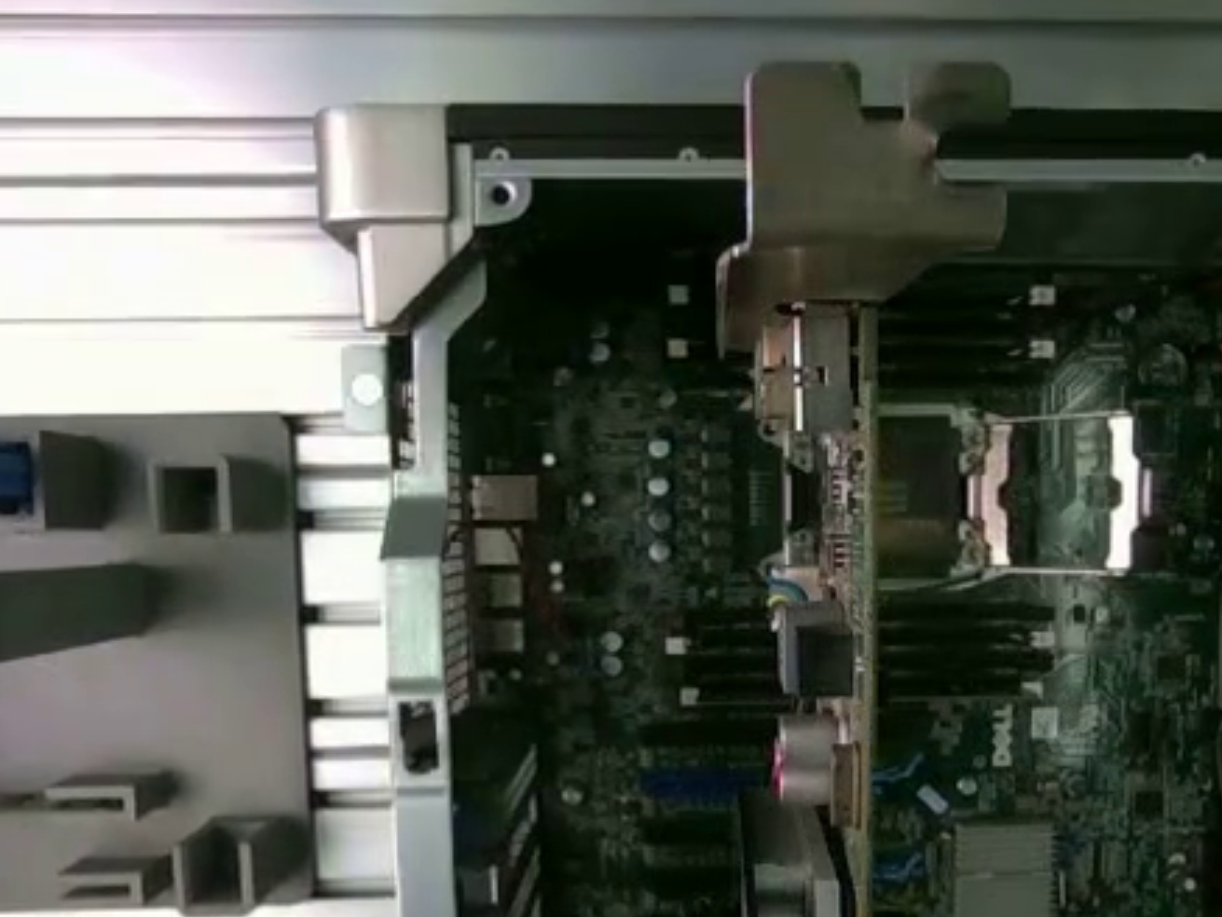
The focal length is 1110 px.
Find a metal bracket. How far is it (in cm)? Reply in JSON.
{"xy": [387, 205], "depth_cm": 28.8}
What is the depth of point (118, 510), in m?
0.452
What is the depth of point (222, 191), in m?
0.446
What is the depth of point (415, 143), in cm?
28.6
